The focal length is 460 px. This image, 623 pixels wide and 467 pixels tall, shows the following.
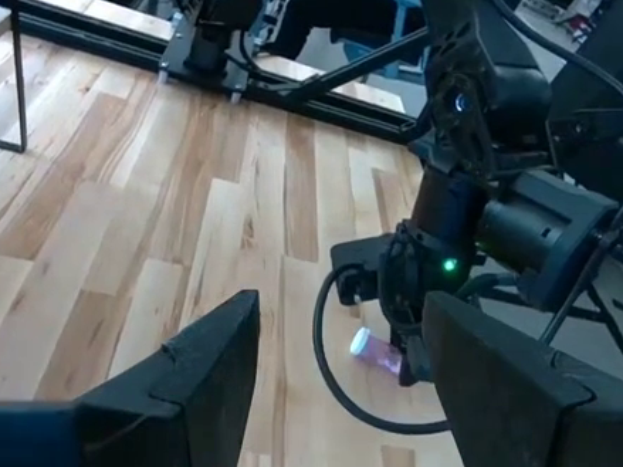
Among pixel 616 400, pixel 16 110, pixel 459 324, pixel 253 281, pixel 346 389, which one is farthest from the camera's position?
pixel 16 110

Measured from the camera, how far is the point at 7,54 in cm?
58.4

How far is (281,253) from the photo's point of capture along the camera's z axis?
0.500m

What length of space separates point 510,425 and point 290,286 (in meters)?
0.404

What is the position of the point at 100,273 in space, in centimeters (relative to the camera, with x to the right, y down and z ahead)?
(-18.9, 3.6, 40.7)

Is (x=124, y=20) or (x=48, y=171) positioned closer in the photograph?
(x=48, y=171)

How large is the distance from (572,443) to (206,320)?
61 millimetres

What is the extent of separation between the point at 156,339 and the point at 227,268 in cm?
10.5

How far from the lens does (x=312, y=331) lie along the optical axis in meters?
0.439

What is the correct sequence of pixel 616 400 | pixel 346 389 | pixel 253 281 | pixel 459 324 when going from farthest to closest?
1. pixel 253 281
2. pixel 346 389
3. pixel 459 324
4. pixel 616 400

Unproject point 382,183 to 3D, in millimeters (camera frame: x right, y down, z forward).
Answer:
(102, -71, 663)

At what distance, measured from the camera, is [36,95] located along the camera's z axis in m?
0.547

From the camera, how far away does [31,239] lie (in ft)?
1.337

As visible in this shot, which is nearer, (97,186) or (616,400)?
(616,400)

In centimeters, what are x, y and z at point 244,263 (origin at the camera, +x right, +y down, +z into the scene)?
(-6.8, 3.1, 47.2)

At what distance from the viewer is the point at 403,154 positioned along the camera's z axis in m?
0.746

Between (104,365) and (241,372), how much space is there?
12.33 inches

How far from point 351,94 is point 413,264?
1.778 feet

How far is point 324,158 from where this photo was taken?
65.8 centimetres

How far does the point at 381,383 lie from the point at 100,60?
1.882 feet

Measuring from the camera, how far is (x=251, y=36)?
0.676 metres

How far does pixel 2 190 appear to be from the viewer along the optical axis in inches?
17.07

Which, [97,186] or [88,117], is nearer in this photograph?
[97,186]
